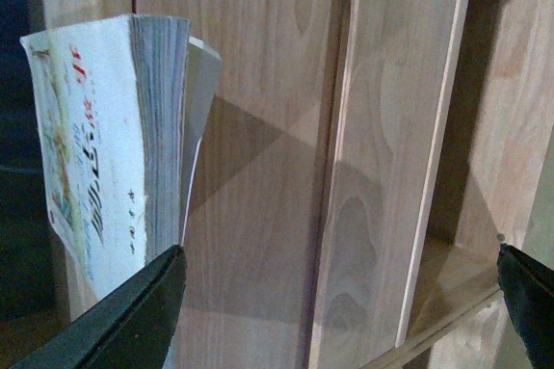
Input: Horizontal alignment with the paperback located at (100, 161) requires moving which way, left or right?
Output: Easy: left.
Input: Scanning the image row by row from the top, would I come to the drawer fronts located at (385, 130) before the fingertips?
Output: Yes.
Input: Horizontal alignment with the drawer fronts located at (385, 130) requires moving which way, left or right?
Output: Easy: right.
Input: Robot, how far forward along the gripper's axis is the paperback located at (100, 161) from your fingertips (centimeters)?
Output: Around 7.1 cm to go.
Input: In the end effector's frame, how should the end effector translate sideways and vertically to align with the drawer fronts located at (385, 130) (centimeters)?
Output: The gripper should go 6.3 cm right and 7.3 cm down.
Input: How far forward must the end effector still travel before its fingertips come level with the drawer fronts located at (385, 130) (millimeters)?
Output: Around 252 mm forward.
